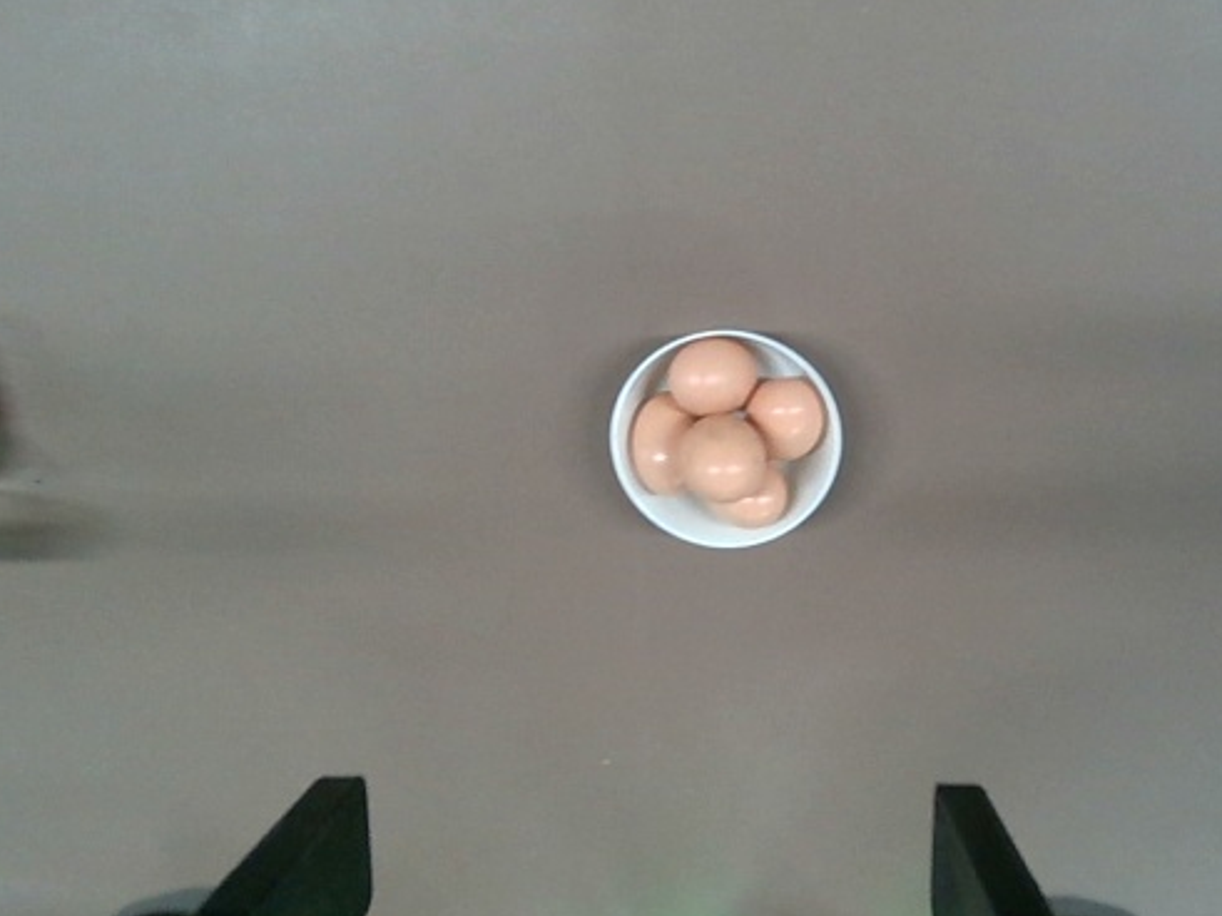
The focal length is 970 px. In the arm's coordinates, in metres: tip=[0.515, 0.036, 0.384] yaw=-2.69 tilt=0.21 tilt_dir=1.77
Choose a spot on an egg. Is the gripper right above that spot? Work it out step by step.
Egg: pixel (713, 374)
Going straight down, the gripper lands at: (729, 362)
Error right in the image: about -0.008 m
Error up in the image: about -0.005 m
Image right, in the arm's axes = (cos(yaw), sin(yaw)) = (cos(-2.69), sin(-2.69)) = (-0.900, -0.436)
Image up, in the arm's axes = (-sin(yaw), cos(yaw)) = (0.436, -0.900)
Move = error right * image right + error up * image up = -0.008 * (-0.900, -0.436) + (-0.005) * (0.436, -0.900) = (0.005, 0.008) m
Target = tip + move = (0.515, 0.036) + (0.005, 0.008) = (0.520, 0.044) m
Length of the move = sqrt(0.005^2 + 0.008^2) = 0.009 m
Lined up (within 0.02 m)? 0.009 < 0.02, so yes
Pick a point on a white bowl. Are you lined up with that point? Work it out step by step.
White bowl: pixel (685, 518)
Going straight down, the gripper lands at: (729, 362)
Error right in the image: about -0.024 m
Error up in the image: about -0.087 m
Image right, in the arm's axes = (cos(yaw), sin(yaw)) = (cos(-2.69), sin(-2.69)) = (-0.900, -0.436)
Image up, in the arm's axes = (-sin(yaw), cos(yaw)) = (0.436, -0.900)
Move = error right * image right + error up * image up = -0.024 * (-0.900, -0.436) + (-0.087) * (0.436, -0.900) = (-0.016, 0.089) m
Target = tip + move = (0.515, 0.036) + (-0.016, 0.089) = (0.499, 0.125) m
Length of the move = sqrt((-0.016)^2 + 0.089^2) = 0.090 m
Lined up (within 0.02 m)? 0.090 >= 0.02, so no
